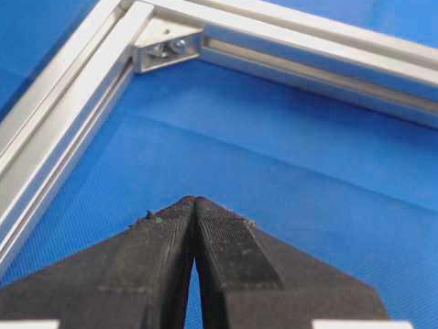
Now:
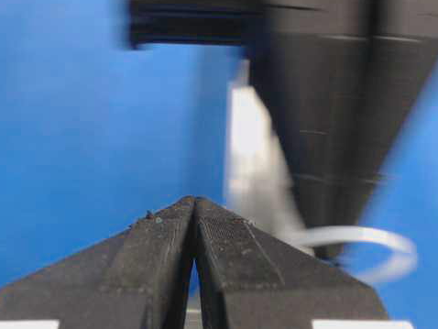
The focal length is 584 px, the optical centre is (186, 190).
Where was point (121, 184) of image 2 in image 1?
out of view
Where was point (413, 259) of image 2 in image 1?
out of view
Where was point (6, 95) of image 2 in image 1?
out of view
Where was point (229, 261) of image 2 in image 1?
on the gripper
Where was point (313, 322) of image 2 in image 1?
on the gripper
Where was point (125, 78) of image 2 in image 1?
out of view
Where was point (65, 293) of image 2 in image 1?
on the gripper
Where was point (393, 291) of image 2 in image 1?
out of view
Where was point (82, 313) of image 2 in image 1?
on the gripper
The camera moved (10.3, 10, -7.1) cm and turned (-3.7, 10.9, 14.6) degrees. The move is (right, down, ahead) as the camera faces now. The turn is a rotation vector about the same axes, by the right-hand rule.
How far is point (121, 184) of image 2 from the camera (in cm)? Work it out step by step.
Same point in image 1: out of view, so can't triangulate
Depth ~ 27.2 cm
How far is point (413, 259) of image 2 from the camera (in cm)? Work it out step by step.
Same point in image 1: out of view, so can't triangulate
Depth ~ 25.8 cm
